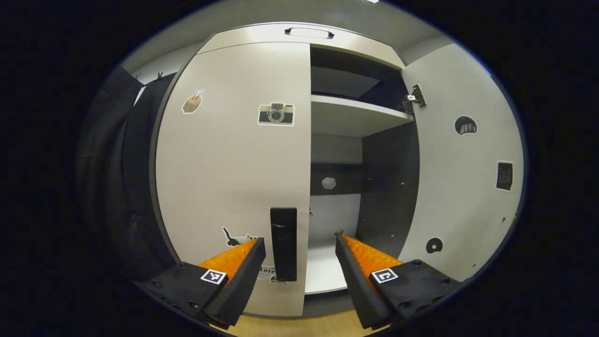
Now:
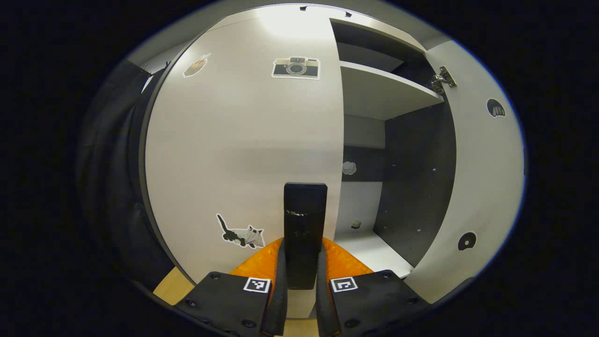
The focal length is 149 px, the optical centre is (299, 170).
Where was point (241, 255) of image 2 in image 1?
hidden
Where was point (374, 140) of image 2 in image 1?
[352, 156]
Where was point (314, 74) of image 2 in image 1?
[290, 120]
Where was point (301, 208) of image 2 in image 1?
[281, 222]
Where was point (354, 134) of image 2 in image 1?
[333, 152]
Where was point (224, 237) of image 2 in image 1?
[228, 243]
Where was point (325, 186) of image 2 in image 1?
[295, 209]
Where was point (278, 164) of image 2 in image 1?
[264, 192]
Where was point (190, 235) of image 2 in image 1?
[199, 244]
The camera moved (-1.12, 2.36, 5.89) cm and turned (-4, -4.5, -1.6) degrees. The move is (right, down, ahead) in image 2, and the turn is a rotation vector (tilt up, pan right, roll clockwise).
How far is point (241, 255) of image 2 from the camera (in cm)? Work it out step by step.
Same point in image 1: hidden, so can't triangulate
Estimated depth ≈ 14.2 cm
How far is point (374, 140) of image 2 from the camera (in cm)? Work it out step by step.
Same point in image 1: (352, 156)
Lens distortion: too large to triangulate
Estimated depth ≈ 40.8 cm
